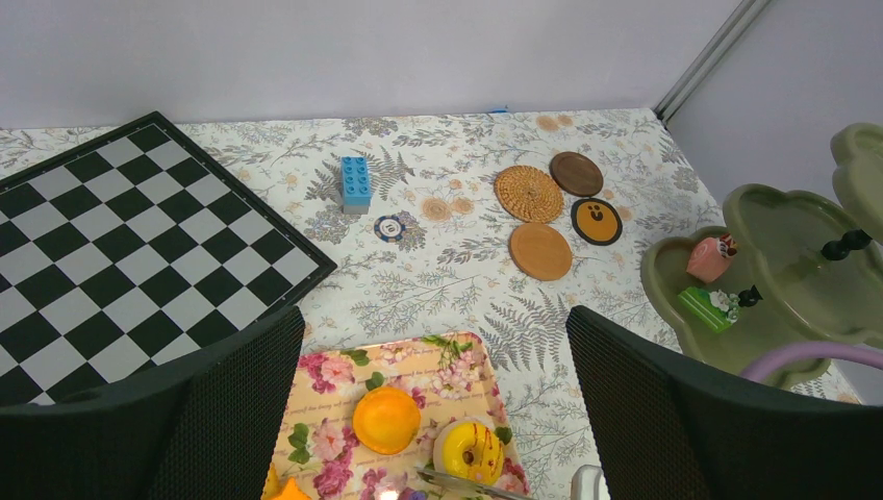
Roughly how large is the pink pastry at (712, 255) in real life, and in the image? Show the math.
Real span ≈ 6.1 cm
Edges: (698, 279), (721, 241)
Apparent span = √((721 − 698)² + (279 − 241)²) = 44 px
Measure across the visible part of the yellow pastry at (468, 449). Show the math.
Real span ≈ 6.5 cm
Edges: (437, 440), (501, 459)
Apparent span = √((501 − 437)² + (459 − 440)²) = 67 px
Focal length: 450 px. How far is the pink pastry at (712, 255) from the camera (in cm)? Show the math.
Depth = focal length × real span / apparent span = 450 × 6.1 / 44 = 62.4 cm
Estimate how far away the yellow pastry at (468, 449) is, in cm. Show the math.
Depth = focal length × real span / apparent span = 450 × 6.5 / 67 = 43.7 cm
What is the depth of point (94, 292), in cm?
43.1
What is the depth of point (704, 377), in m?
0.085
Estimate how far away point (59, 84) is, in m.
0.495
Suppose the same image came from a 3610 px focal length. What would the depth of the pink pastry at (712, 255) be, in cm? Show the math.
Depth = focal length × real span / apparent span = 3610 × 6.1 / 44 = 500.5 cm
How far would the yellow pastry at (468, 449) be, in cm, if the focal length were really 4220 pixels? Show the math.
Depth = focal length × real span / apparent span = 4220 × 6.5 / 67 = 409.4 cm
